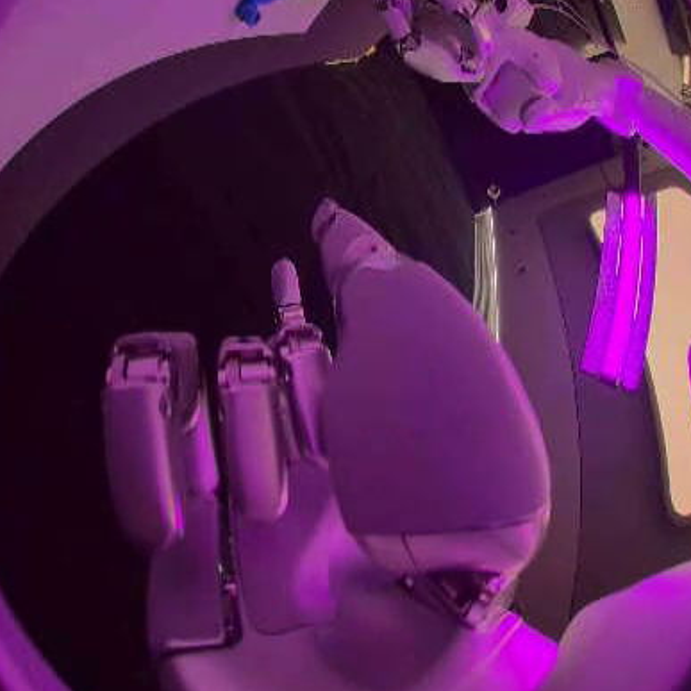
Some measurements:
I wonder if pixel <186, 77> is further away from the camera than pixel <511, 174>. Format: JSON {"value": false}
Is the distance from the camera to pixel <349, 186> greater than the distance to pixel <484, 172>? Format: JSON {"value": false}
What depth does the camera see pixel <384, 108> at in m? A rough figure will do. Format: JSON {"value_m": 1.2}
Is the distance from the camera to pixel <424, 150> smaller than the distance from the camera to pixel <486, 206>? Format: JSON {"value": true}
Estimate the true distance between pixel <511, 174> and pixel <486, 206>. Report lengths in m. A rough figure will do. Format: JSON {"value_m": 0.4}
